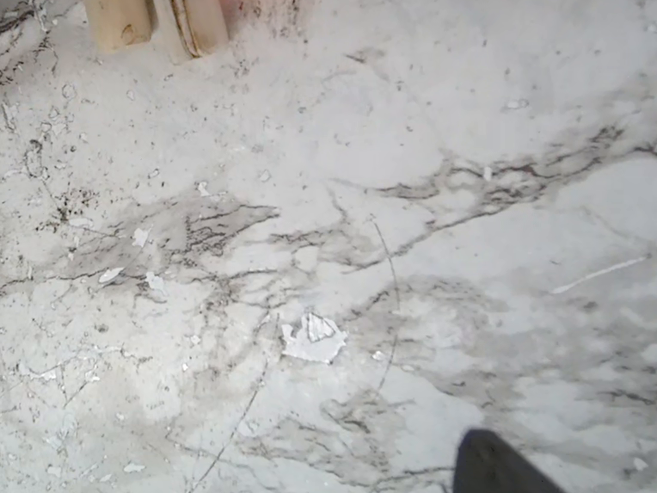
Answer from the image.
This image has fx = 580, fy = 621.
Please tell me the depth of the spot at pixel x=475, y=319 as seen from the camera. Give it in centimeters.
About 25.6 cm.
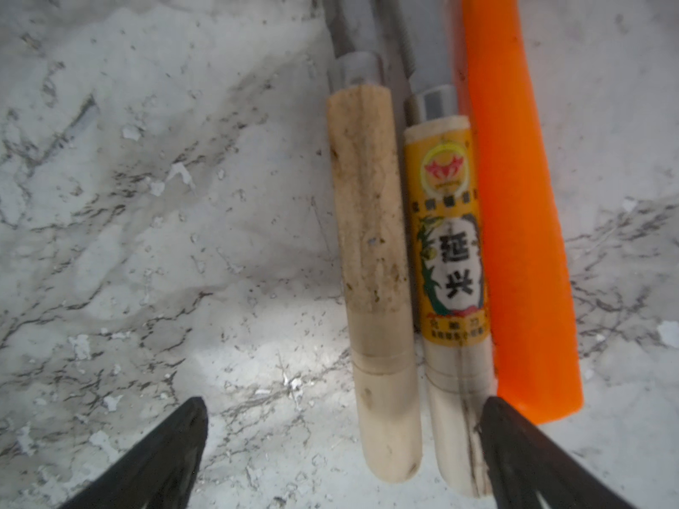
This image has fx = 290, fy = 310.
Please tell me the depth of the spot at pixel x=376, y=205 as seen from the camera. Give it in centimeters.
About 8.7 cm.
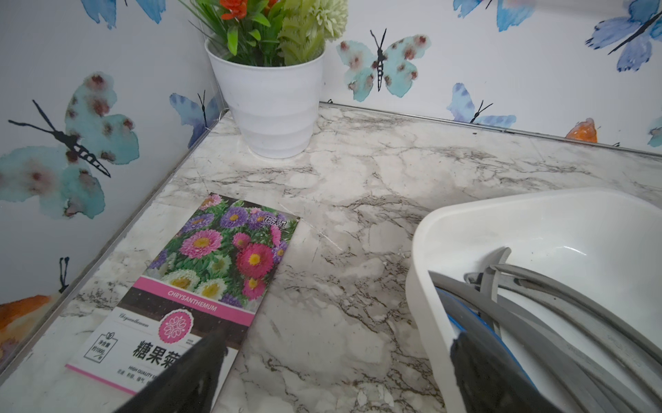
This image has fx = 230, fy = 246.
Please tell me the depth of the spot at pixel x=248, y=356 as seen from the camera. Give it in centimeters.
About 17.9 cm.
